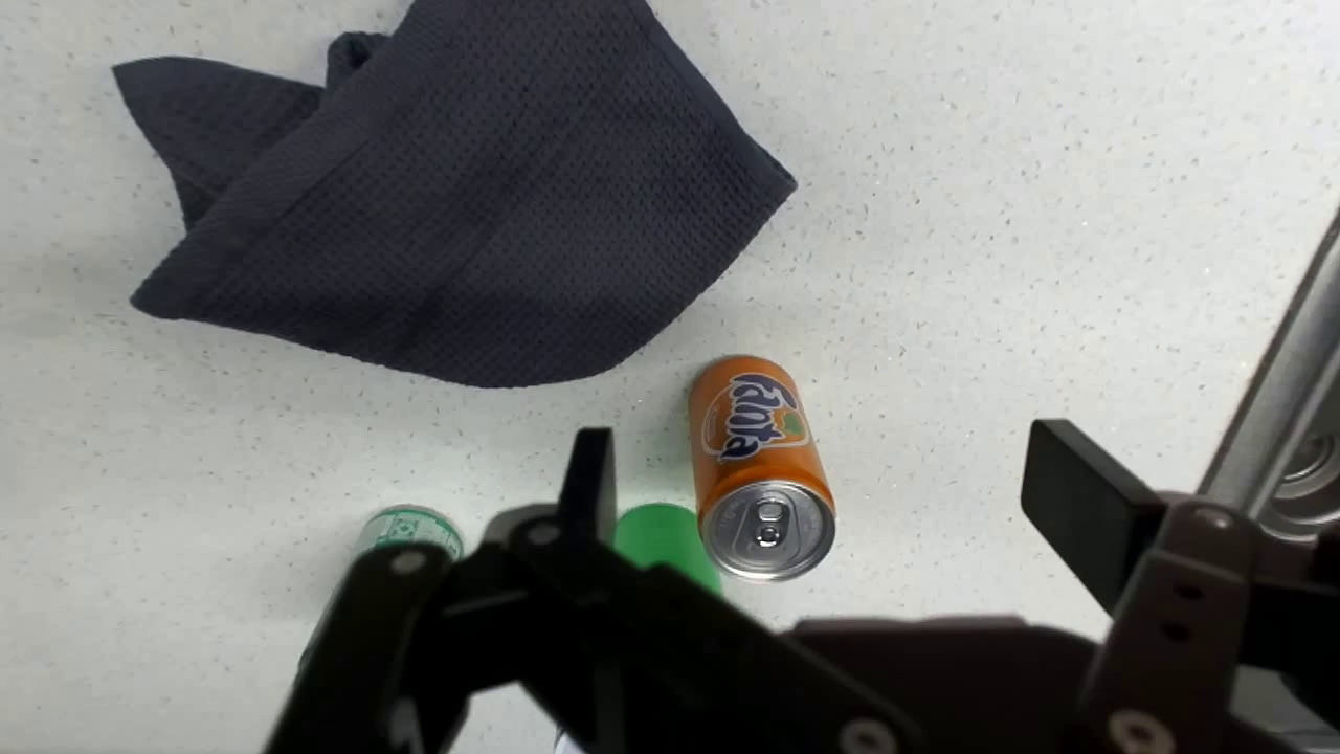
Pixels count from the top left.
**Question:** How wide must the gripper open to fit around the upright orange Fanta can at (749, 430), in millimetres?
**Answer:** 52 millimetres

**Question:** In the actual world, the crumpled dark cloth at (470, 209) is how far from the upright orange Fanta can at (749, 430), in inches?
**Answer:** 6 inches

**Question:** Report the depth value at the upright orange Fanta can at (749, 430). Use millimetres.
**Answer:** 328 millimetres

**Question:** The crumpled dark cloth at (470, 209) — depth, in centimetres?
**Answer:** 30 centimetres

